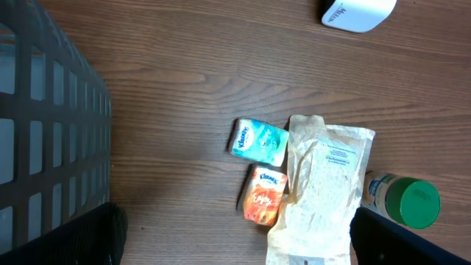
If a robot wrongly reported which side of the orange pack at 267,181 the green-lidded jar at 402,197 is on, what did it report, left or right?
left

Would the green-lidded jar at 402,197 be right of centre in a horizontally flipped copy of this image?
no

